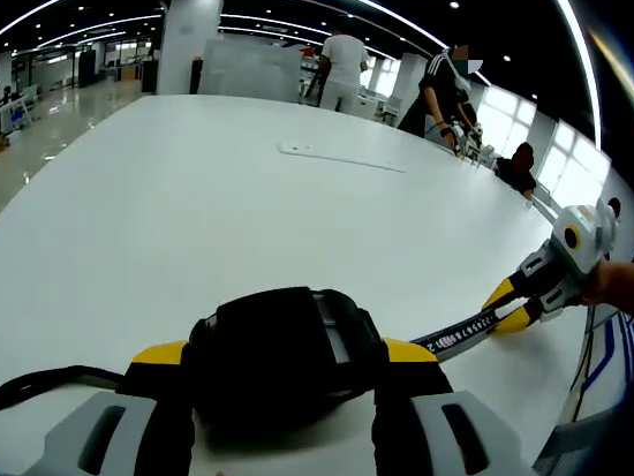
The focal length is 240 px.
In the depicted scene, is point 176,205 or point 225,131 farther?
point 225,131

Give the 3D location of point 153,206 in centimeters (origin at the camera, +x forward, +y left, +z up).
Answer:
(22.8, 18.3, 3.5)

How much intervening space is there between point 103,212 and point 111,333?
157 mm

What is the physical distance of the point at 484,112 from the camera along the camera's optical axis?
4301 millimetres

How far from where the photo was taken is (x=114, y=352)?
106mm

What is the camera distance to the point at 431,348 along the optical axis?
0.562 ft

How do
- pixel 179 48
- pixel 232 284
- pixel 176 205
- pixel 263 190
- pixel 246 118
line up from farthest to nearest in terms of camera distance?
pixel 179 48 > pixel 246 118 > pixel 263 190 > pixel 176 205 > pixel 232 284

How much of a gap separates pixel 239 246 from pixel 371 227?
0.564 ft

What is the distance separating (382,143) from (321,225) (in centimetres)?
58.3

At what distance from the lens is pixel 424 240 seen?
328 mm

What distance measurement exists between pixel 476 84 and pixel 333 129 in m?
6.485

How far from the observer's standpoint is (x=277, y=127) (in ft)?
1.866

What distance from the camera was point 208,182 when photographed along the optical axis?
0.959ft

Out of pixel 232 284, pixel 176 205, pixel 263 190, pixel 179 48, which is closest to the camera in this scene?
pixel 232 284

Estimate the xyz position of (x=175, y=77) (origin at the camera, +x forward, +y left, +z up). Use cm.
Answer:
(334.0, 264.3, 310.9)

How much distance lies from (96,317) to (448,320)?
31.9 centimetres

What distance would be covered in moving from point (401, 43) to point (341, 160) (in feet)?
20.761

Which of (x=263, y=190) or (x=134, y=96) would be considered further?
(x=134, y=96)

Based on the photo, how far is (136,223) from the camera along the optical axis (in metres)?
0.201

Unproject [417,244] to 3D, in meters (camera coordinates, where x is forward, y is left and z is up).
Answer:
(0.312, -0.138, -0.010)

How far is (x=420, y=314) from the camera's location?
21.8 centimetres

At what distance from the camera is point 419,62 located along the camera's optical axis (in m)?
4.474

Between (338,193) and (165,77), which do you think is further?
(165,77)
